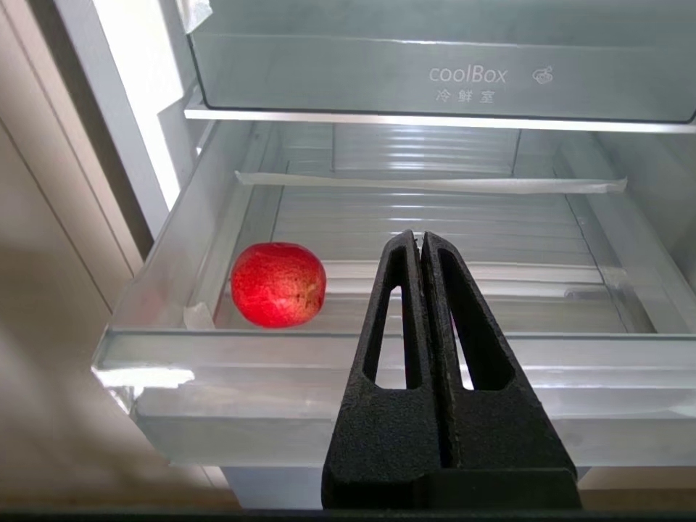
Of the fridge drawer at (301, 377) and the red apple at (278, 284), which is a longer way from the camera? The farther one is the red apple.
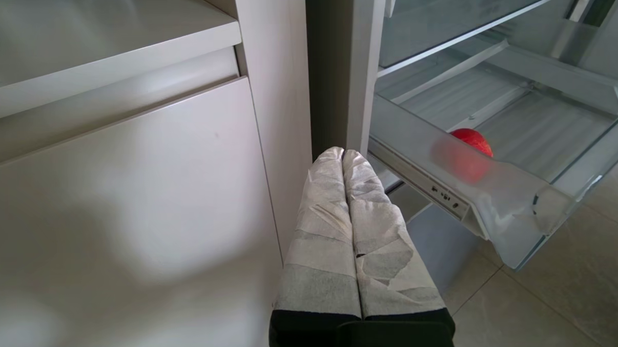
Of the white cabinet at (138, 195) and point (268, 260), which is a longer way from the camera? The farther one is point (268, 260).
